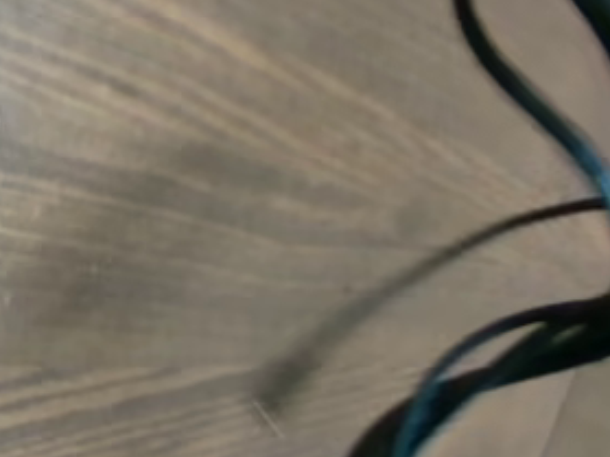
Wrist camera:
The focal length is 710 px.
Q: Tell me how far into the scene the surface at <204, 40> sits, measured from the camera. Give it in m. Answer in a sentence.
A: The distance from the camera to the surface at <204, 40> is 0.310 meters.
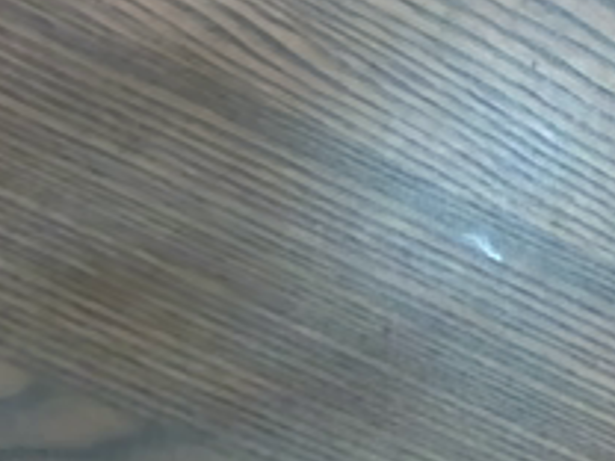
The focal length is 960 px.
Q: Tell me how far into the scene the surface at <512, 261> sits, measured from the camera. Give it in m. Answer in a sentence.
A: The distance from the camera to the surface at <512, 261> is 0.264 meters.
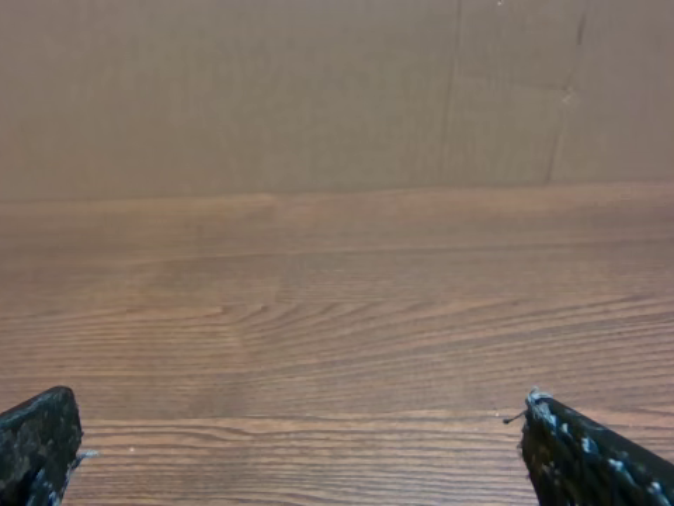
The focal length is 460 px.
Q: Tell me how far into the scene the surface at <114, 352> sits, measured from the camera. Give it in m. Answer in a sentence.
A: The distance from the camera to the surface at <114, 352> is 0.349 meters.
